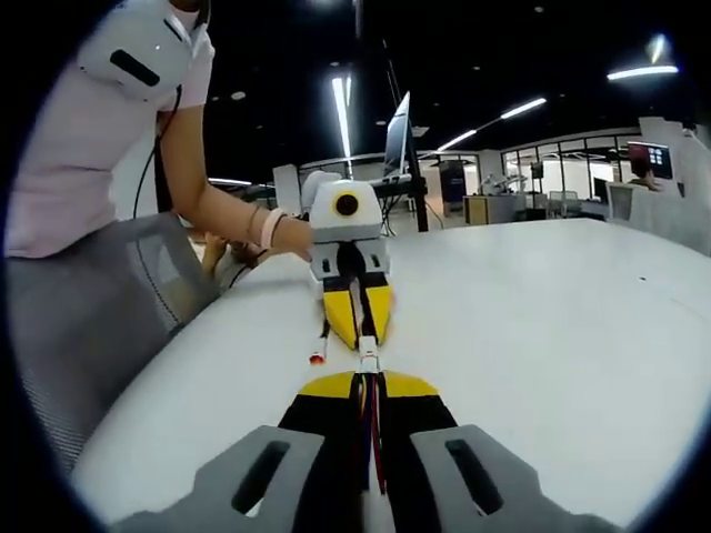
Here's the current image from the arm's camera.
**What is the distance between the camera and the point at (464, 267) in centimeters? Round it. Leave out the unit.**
31

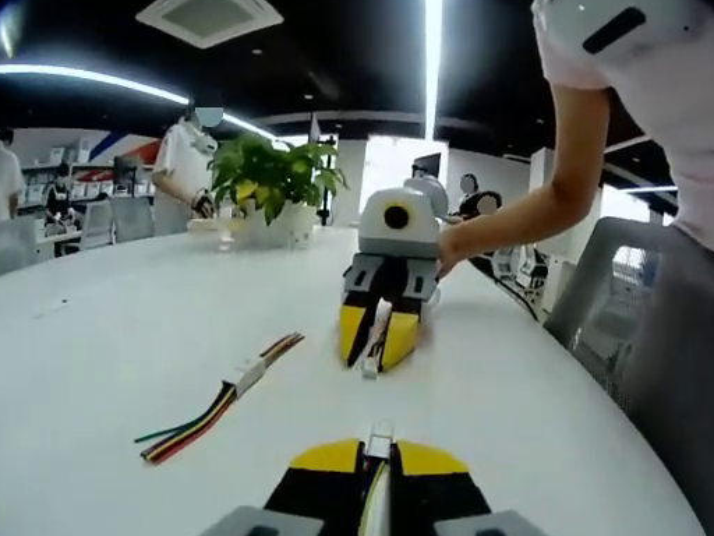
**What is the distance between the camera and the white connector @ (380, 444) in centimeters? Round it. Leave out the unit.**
11

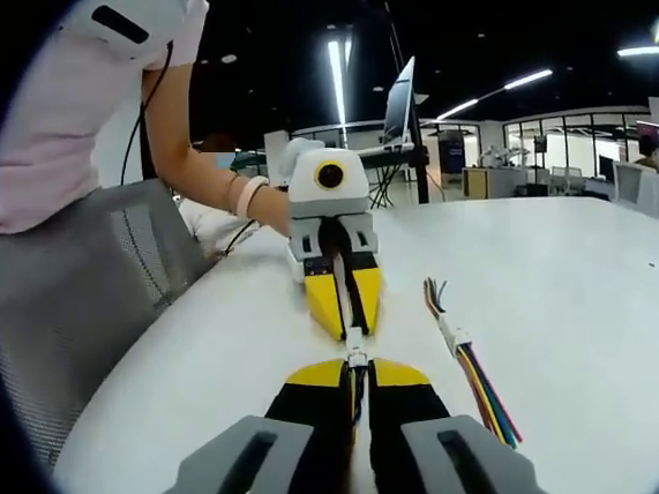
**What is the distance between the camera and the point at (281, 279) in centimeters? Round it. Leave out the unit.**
26

